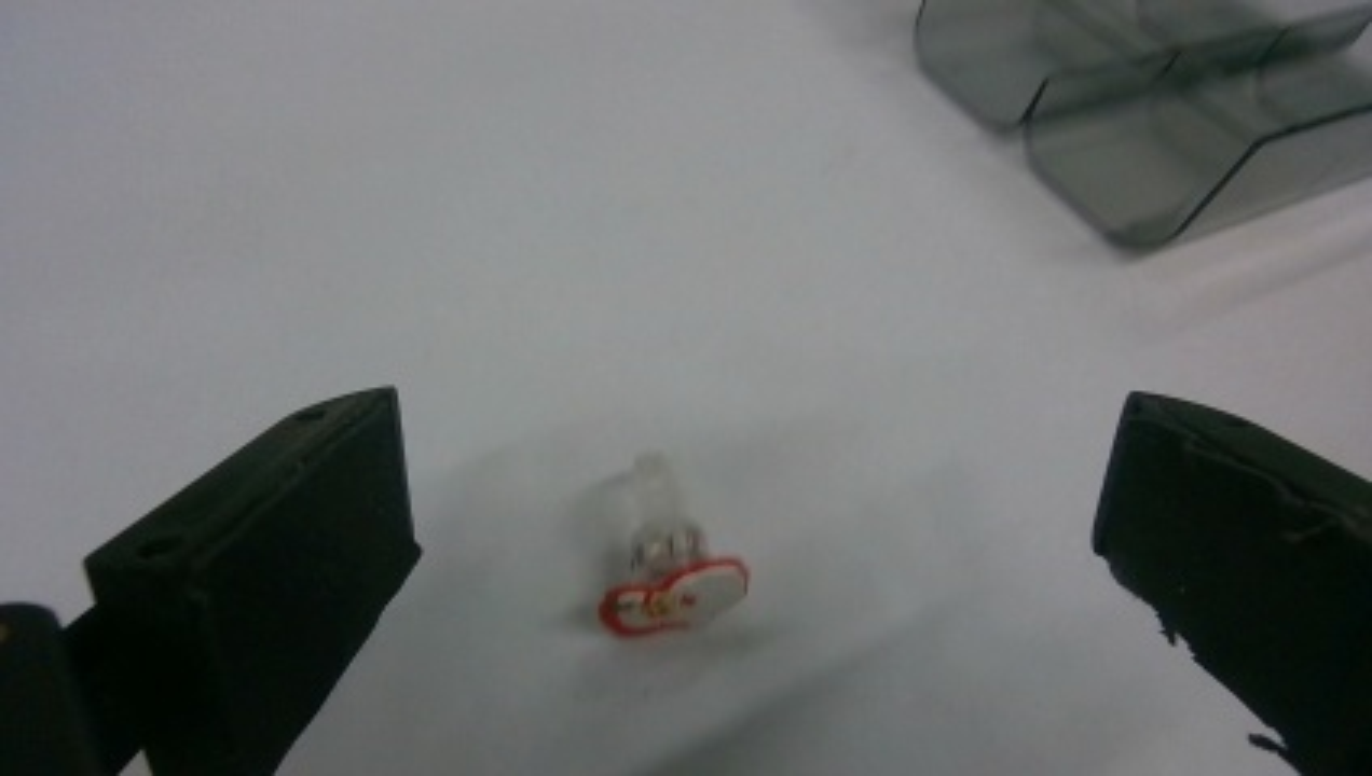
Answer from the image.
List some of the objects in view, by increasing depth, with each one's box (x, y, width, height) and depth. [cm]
- small clear plastic connector: [599, 453, 152, 184], 12.3 cm
- transparent grey plastic tray: [916, 0, 456, 249], 24.5 cm

